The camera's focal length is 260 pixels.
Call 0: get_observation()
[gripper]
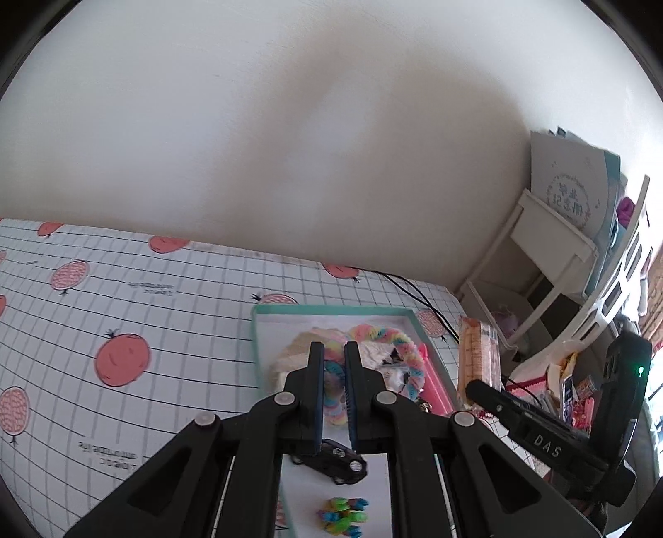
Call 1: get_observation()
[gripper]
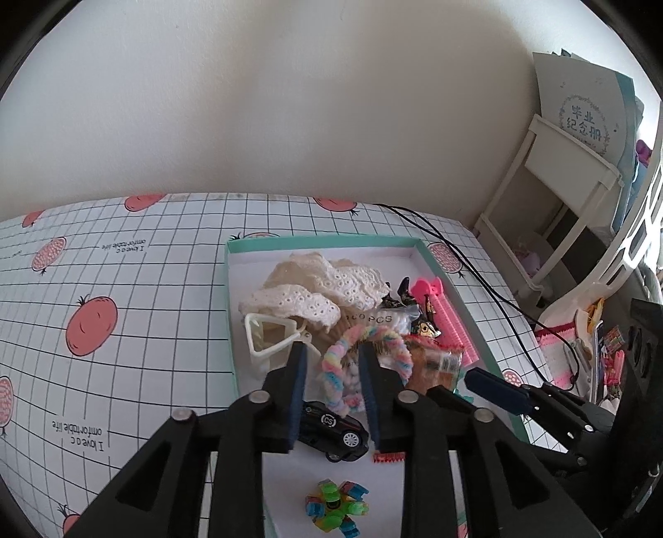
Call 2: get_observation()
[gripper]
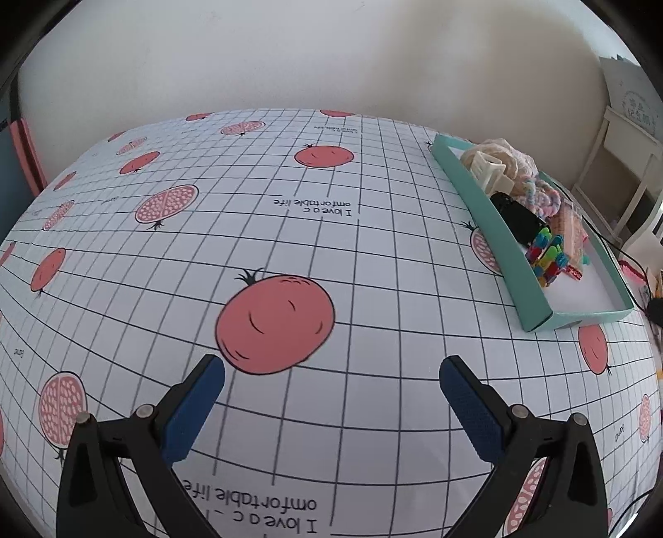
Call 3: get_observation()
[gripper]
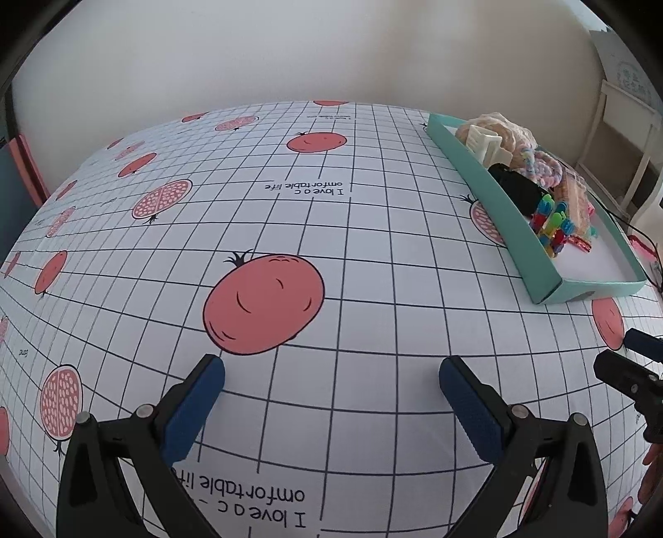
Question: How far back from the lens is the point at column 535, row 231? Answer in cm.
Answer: 15.1 cm

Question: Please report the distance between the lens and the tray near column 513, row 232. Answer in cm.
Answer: 15.5 cm

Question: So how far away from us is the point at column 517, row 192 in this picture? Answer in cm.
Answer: 17.9 cm

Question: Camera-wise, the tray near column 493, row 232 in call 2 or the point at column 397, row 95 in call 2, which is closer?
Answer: the tray near column 493, row 232 in call 2

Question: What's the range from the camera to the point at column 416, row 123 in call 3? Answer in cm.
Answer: 32.1 cm

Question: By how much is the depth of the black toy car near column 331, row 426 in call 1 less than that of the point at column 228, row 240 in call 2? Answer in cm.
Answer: 3.7 cm

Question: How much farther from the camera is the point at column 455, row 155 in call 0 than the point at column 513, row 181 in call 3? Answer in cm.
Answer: 20.1 cm

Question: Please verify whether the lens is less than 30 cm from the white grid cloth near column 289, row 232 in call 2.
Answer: yes

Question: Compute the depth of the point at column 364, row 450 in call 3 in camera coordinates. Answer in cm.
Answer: 9.2 cm

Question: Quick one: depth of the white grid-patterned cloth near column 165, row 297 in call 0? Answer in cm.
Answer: 26.7 cm

